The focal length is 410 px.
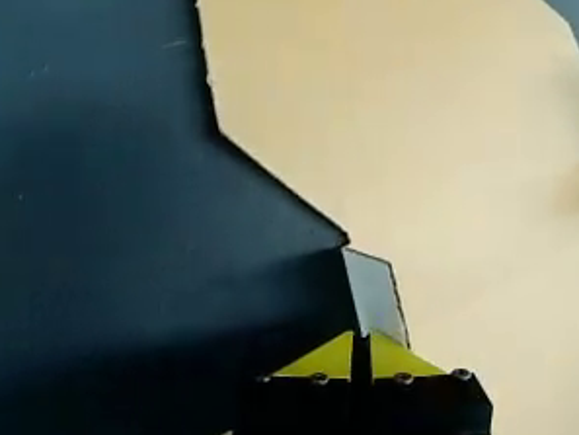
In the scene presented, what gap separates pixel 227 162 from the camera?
0.125 metres

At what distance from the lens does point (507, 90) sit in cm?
18.7

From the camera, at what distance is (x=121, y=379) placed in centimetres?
10.4

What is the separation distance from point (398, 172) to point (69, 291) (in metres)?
0.119

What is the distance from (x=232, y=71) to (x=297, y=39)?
0.029m

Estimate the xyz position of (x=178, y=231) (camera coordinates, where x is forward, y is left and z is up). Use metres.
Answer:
(0.117, 0.032, -0.004)

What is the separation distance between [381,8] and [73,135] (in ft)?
0.432

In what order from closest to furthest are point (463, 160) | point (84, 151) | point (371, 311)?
point (84, 151) → point (371, 311) → point (463, 160)

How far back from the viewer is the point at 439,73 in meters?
0.166

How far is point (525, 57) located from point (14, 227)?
10.12 inches

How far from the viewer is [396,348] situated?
0.095 m

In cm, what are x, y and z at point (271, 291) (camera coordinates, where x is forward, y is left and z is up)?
(12.6, 0.6, -2.3)

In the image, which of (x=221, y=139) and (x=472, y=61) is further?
(x=472, y=61)

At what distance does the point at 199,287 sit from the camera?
0.385ft

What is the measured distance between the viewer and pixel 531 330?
170 mm

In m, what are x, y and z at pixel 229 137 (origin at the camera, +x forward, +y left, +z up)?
(0.124, 0.019, 0.024)

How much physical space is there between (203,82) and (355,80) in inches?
2.26

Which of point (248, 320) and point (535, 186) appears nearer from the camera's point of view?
point (248, 320)

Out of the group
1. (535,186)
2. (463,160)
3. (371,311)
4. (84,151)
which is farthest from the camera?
(535,186)

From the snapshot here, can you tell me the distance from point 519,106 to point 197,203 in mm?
173

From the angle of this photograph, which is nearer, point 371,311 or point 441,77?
point 371,311

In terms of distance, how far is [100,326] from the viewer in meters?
0.104

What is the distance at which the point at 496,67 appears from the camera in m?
0.185
